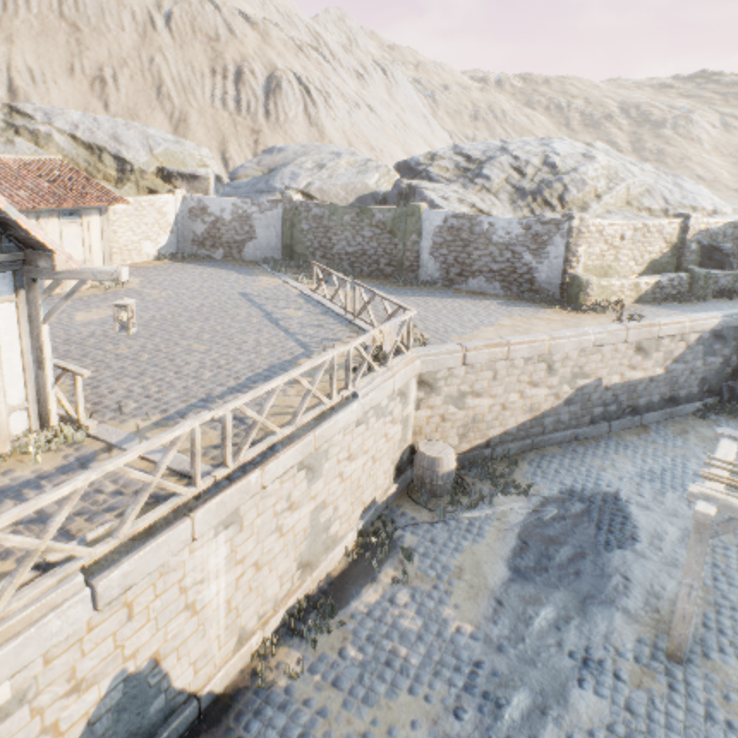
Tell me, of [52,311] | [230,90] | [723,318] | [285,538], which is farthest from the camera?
[230,90]

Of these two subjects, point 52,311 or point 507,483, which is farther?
point 507,483

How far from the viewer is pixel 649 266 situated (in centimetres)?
2154

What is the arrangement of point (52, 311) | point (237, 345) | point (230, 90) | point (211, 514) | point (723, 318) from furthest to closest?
point (230, 90)
point (723, 318)
point (237, 345)
point (52, 311)
point (211, 514)

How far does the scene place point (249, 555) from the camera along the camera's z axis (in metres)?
9.06

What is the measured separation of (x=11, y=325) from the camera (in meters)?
8.26

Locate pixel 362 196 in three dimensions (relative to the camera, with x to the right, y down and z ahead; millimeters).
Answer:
(-310, -8567, 26097)

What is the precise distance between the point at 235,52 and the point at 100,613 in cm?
6009

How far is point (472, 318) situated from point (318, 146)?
18928mm

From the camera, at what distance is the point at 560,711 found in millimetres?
9099

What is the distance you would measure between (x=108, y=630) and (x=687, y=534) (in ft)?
39.8

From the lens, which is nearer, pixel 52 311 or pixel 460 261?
pixel 52 311

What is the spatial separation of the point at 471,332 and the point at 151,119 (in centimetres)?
4166

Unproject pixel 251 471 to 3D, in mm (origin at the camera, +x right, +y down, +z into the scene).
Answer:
(-1801, 1492, 8581)

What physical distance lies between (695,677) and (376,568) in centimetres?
552

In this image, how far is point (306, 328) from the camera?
1572 centimetres

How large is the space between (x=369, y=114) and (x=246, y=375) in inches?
2271

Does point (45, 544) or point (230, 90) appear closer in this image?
point (45, 544)

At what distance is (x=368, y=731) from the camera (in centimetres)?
861

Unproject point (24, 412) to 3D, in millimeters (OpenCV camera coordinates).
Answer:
(-5546, 657, 8833)

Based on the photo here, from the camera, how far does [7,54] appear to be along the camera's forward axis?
4282 centimetres

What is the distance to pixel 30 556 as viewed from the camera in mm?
5737

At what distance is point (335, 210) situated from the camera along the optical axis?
2324cm
